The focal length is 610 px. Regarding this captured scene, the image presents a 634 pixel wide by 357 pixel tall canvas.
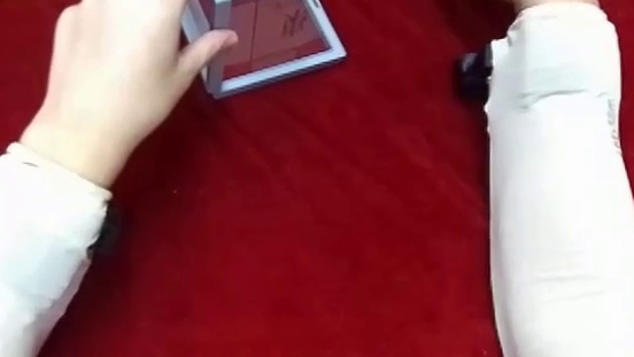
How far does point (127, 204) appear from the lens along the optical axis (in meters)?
0.40

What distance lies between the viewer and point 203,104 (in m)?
0.44

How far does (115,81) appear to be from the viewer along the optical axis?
29.3 cm

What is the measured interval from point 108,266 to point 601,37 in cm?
34.5

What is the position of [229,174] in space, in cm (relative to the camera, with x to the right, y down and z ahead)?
(-6.3, -0.3, 42.5)

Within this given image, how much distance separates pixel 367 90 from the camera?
477 millimetres

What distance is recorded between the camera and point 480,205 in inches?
18.01

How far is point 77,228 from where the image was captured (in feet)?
0.93

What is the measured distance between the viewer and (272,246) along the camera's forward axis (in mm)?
412

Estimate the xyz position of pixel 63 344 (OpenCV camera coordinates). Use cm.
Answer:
(-15.6, 10.3, 35.4)

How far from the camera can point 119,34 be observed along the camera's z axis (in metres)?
0.29

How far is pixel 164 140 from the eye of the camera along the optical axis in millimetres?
423

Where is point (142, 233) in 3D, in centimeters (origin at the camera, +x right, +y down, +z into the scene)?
(-11.6, 3.7, 39.2)
